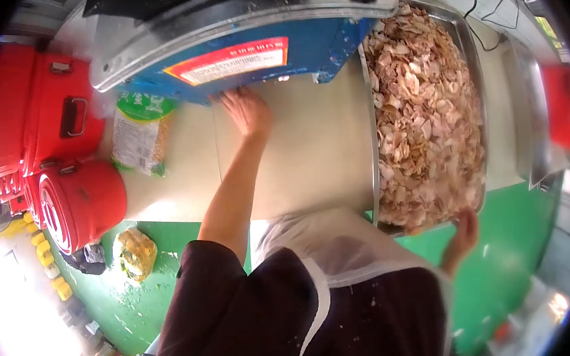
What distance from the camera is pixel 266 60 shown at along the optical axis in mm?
200

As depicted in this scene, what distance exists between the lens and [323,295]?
136mm

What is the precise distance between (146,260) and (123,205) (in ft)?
3.876

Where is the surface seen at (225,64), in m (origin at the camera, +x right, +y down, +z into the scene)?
(-0.062, -0.120, 0.187)

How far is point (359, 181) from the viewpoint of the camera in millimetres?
445

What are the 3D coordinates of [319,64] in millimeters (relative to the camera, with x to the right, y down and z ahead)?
(48, -154, 247)

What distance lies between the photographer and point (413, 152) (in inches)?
15.05

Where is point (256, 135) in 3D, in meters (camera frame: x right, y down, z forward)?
(-0.052, -0.078, 0.373)

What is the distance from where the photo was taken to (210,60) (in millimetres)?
164

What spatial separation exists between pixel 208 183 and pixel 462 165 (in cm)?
65.9

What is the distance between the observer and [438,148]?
37.2 centimetres

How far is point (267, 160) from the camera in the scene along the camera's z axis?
17.95 inches

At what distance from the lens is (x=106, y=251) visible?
1.595 m

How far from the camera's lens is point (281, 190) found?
466mm
